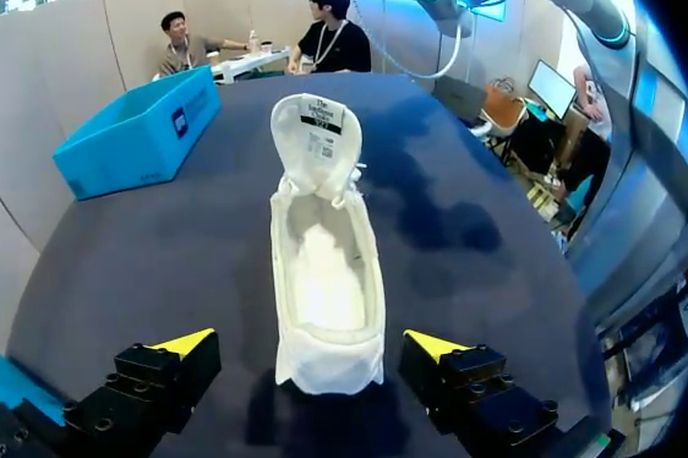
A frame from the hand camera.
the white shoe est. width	7.2 cm
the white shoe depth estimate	26.6 cm
